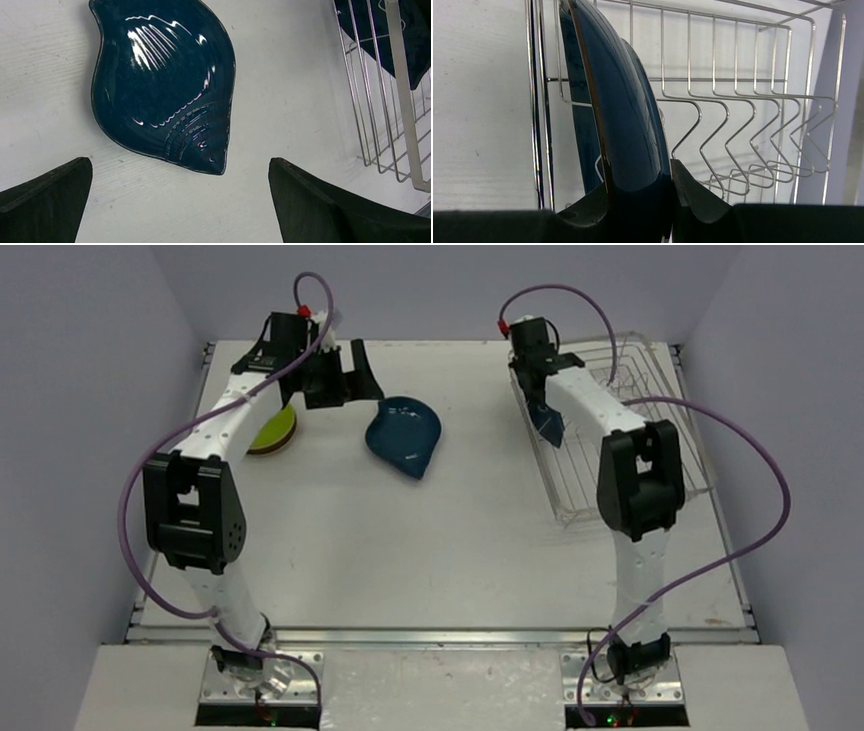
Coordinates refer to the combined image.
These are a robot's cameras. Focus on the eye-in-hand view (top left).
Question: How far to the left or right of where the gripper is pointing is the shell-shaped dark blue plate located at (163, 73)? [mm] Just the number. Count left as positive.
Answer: +19

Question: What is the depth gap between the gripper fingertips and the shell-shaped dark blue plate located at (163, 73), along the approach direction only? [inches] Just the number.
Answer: 5.3

